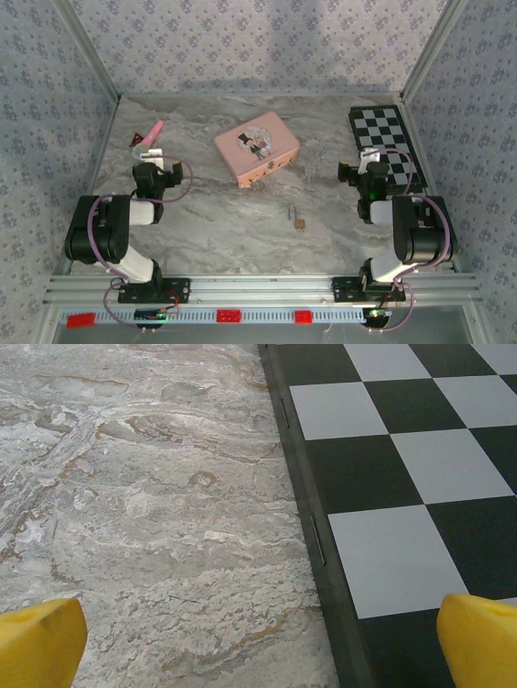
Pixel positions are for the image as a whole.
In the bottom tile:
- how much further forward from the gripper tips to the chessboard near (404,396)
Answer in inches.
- Still 4.5 in.
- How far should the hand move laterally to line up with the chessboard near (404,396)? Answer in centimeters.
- I'd say 7.5 cm to the right.
